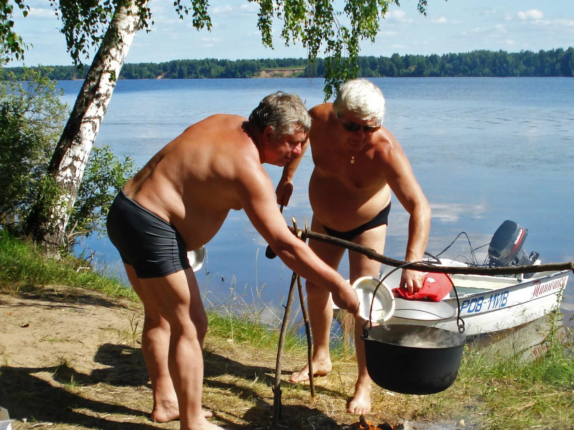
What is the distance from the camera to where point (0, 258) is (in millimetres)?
7200

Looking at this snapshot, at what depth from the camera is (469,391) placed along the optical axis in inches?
194

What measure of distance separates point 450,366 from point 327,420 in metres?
1.19

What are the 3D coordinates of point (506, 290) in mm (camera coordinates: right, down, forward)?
(2833, 972, 9329)

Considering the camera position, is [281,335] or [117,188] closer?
[281,335]

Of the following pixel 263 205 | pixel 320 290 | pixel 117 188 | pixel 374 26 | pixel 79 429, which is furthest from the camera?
pixel 117 188

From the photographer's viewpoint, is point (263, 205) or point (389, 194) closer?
point (263, 205)

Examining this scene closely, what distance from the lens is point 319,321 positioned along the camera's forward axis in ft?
17.1

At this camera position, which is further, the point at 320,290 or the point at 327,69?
the point at 327,69

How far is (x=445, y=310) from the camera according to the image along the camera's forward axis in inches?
327

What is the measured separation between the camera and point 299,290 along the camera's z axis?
433 cm

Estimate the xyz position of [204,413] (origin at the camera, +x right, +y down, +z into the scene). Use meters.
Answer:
(-0.48, 1.17, 4.27)

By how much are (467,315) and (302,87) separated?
44785 mm

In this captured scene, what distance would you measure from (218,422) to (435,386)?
1578 mm

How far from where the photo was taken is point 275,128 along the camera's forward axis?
3519mm

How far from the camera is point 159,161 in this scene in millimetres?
3670

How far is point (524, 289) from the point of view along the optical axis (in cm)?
965

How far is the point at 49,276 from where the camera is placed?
7.28 m

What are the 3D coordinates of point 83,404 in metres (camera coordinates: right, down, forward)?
(-1.26, 1.17, 4.56)

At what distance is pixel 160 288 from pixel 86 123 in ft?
17.2

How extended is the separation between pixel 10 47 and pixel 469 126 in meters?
35.3

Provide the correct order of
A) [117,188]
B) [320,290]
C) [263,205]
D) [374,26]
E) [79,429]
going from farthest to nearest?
[117,188], [374,26], [320,290], [79,429], [263,205]

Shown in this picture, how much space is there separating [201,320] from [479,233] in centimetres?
1216
